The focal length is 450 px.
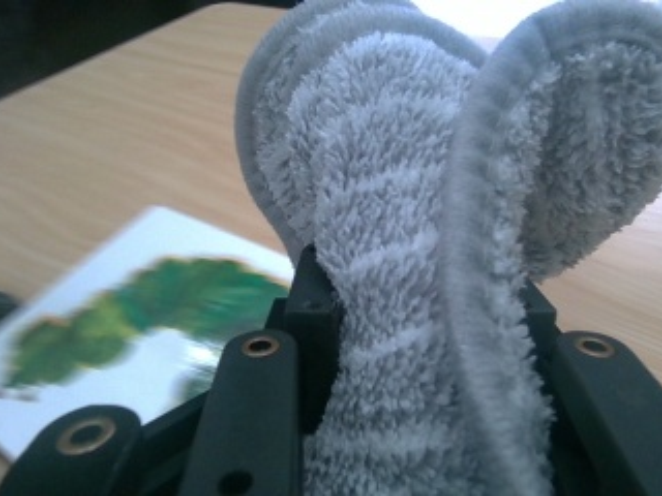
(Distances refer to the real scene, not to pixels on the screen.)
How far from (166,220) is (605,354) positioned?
0.234m

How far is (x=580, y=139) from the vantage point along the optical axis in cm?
7.6

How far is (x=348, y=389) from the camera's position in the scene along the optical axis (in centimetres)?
7.2

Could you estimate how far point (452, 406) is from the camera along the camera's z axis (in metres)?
0.066

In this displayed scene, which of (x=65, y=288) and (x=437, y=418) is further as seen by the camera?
(x=65, y=288)

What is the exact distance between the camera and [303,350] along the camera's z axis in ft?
0.240

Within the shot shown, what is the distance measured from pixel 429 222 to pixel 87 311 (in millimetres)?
195

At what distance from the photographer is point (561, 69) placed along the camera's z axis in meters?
0.070

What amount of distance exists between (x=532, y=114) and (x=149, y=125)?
1.182ft

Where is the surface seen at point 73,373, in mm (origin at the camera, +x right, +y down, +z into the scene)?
(-106, 52, 192)

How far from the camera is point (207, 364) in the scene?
0.615ft

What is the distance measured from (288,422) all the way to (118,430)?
0.071ft

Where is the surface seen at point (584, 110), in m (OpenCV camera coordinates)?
(0.043, -0.023, 0.073)

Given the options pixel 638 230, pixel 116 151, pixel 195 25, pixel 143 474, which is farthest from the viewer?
pixel 195 25

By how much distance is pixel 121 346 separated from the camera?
19.9 cm

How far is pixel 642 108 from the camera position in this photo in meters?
0.072

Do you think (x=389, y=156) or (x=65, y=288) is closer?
(x=389, y=156)
